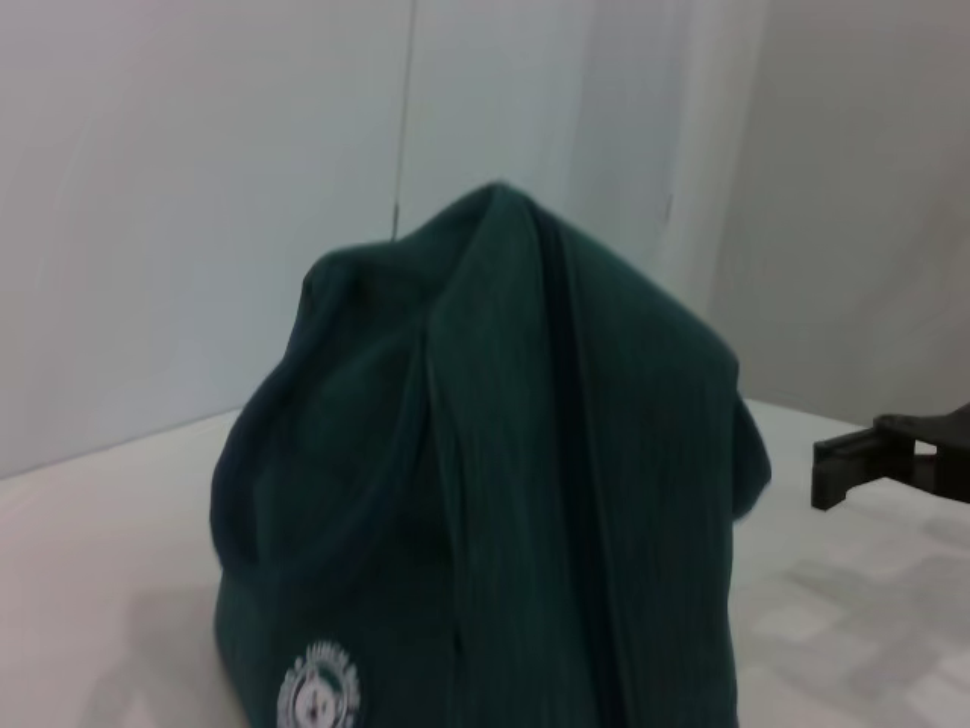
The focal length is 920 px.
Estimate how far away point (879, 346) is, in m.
1.47
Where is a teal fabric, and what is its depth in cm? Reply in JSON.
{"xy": [396, 522], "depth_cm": 25.9}
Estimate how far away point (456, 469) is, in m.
0.24
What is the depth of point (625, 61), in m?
1.05
